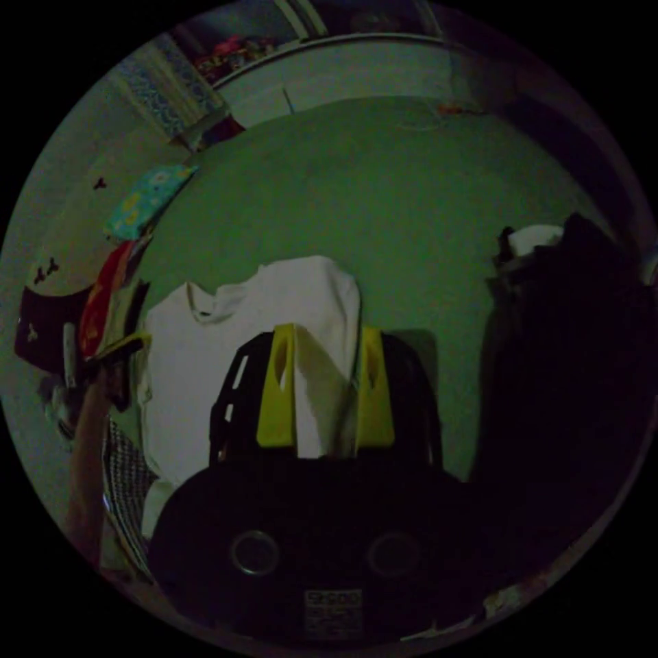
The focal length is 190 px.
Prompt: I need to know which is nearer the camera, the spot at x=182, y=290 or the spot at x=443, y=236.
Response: spot at x=443, y=236

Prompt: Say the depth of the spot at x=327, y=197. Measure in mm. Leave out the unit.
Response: 270

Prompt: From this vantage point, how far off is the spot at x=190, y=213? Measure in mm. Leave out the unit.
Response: 444

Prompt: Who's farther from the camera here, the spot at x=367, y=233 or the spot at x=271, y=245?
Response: spot at x=271, y=245

